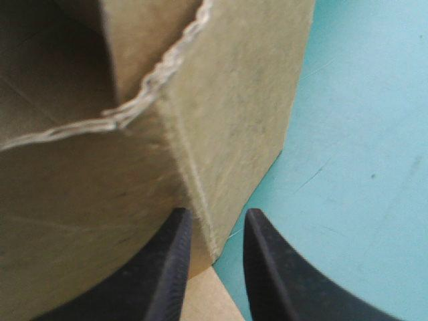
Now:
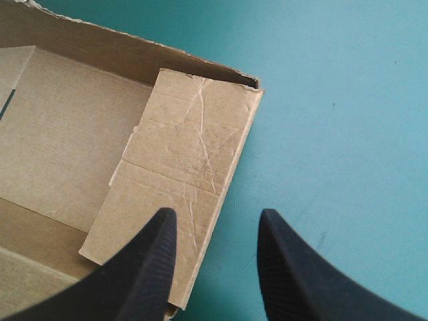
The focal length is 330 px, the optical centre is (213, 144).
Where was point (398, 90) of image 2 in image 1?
out of view
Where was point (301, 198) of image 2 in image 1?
[386, 117]
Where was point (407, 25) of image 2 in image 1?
out of view
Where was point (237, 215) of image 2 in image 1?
[301, 123]
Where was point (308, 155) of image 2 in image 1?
[394, 77]
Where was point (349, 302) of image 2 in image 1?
on the gripper
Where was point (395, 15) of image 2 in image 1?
out of view
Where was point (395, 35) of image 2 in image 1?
out of view
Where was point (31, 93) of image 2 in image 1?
out of view
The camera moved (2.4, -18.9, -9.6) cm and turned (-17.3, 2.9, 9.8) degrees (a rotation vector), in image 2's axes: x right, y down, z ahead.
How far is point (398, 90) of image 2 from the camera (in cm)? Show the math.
Match in image 1: out of view, so can't triangulate
Estimated depth ≈ 39.2 cm
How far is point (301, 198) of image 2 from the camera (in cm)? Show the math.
Match in image 1: (386, 117)
Lens distortion: small
With the camera's turn undone = (386, 117) rotated by (17.3, -2.9, -9.8) degrees = (363, -17)
Shift in y = -17 - 198 = -215 px
Pixels from centre = -17 - 144 = -161 px
Depth = (focal length × move down - pixels from centre × move ahead) / shift = (330 × (-18.9) - (-161) × (-9.6)) / (-215) = (-6237 - 1545.6) / (-215) = -7782.6 / (-215) = 36.2 cm
